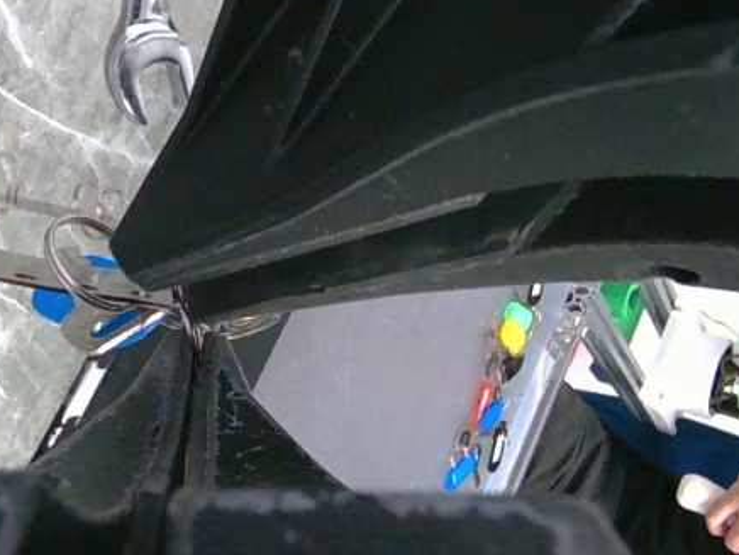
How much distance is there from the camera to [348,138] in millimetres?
99

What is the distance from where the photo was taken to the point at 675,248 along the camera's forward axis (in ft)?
0.323

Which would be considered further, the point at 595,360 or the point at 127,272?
the point at 595,360

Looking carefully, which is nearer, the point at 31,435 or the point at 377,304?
the point at 31,435

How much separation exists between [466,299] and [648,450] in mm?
607

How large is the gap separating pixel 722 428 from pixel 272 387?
78.4cm

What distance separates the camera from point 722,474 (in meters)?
1.054

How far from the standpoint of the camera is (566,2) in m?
0.087

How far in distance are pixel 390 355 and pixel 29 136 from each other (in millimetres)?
337

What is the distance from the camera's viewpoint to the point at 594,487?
1.085 metres

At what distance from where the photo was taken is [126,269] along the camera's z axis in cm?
11.9

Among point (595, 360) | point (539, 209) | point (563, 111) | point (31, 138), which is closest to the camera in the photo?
point (563, 111)

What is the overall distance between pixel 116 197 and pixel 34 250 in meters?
0.050

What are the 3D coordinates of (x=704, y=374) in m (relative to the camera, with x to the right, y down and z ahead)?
(0.419, 0.123, 1.029)

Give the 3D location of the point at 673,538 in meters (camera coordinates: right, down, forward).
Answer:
(0.391, 0.343, 1.053)

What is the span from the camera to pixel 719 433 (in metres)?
1.064

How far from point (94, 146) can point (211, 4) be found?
0.101 meters

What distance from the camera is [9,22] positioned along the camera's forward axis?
0.949ft

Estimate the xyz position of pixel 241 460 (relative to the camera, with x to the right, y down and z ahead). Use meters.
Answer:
(-0.015, 0.021, 0.082)

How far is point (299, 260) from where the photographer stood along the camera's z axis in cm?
12.3

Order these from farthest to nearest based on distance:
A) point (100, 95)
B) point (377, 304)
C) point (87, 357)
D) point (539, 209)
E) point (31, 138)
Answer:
point (377, 304) > point (87, 357) > point (100, 95) > point (31, 138) > point (539, 209)

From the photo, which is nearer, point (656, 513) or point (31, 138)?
point (31, 138)

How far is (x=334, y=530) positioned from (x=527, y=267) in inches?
3.22
